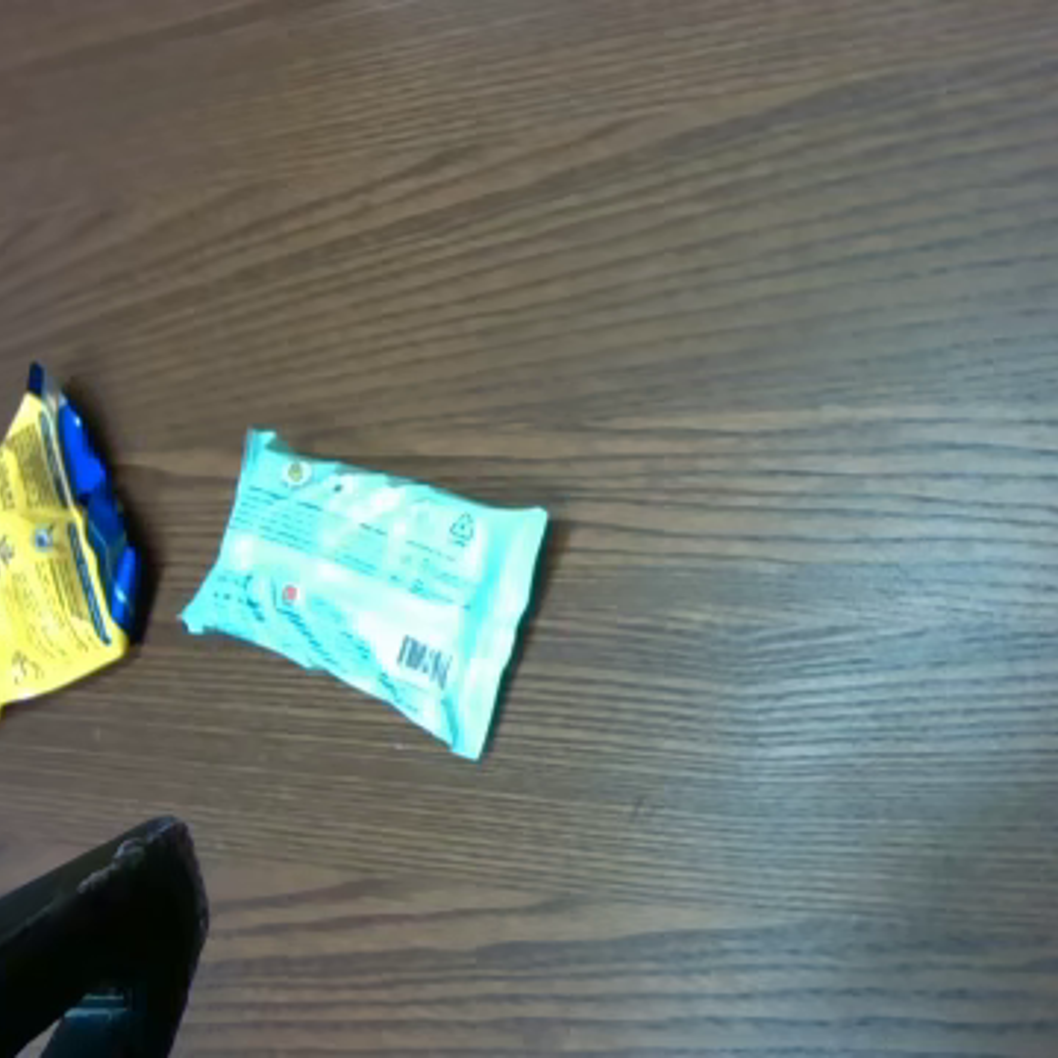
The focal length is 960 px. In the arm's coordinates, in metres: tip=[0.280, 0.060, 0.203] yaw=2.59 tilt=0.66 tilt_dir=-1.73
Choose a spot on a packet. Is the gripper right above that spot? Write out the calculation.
Packet: at (374, 571)
Spot straight below the gripper: (855, 753)
Gap right in the image ≈ -0.161 m
Gap up in the image ≈ 0.059 m
Image right, in the arm's axes = (cos(yaw), sin(yaw)) = (cos(2.59), sin(2.59)) = (-0.852, 0.524)
Image up, in the arm's axes = (-sin(yaw), cos(yaw)) = (-0.524, -0.852)
Move = gap right × image right + gap up × image up = -0.161 × (-0.852, 0.524) + 0.059 × (-0.524, -0.852) = (0.106, -0.135) m
Goal = tip + move = (0.280, 0.060) + (0.106, -0.135) = (0.386, -0.075) m
Distance to move = √(0.106² + (-0.135)²) = 0.172 m
Lined up (within 0.02 m)? 0.172 ≥ 0.02, so no
